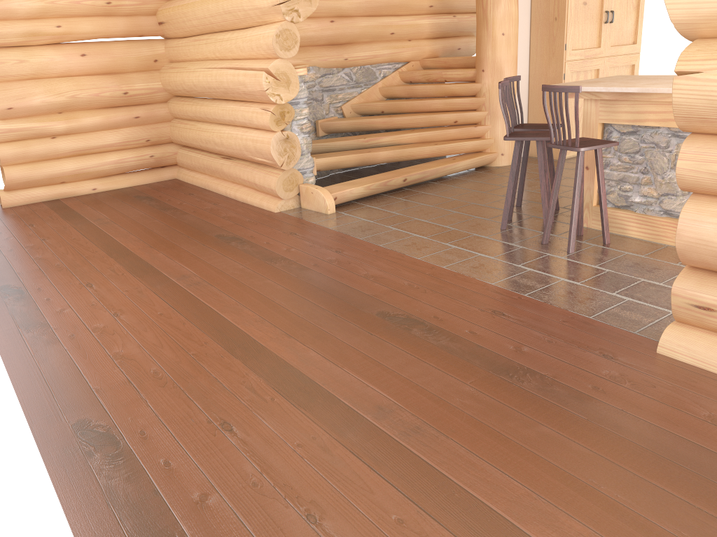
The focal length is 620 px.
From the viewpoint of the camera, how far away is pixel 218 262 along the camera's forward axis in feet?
17.8

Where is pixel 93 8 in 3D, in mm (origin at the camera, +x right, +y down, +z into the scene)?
(-3447, -3393, 8077)

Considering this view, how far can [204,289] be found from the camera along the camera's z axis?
190 inches

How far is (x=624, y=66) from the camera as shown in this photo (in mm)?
9136

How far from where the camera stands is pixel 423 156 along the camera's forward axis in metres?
8.07

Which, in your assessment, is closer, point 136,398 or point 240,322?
point 136,398

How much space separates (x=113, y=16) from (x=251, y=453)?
7496 mm

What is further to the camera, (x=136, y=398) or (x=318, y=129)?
(x=318, y=129)

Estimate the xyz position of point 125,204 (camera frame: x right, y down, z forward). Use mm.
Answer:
(-2940, -809, 7842)

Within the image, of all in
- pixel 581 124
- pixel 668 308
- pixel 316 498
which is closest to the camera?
pixel 316 498

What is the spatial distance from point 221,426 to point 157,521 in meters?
0.65

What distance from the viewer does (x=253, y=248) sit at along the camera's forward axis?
18.8 feet

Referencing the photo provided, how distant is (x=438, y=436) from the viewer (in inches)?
112

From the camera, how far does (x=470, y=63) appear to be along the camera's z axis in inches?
339

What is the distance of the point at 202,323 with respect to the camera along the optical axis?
422cm

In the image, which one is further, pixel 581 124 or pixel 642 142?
pixel 581 124

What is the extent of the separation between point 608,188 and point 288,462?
407 cm

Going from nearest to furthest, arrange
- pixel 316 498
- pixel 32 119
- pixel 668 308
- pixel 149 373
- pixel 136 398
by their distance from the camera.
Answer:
pixel 316 498, pixel 136 398, pixel 149 373, pixel 668 308, pixel 32 119

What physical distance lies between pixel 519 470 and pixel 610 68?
7946mm

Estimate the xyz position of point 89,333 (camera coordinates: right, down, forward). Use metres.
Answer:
(-1.81, 0.44, 4.18)

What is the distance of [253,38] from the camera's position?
6.62m

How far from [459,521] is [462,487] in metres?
0.19

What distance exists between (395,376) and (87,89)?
684 centimetres
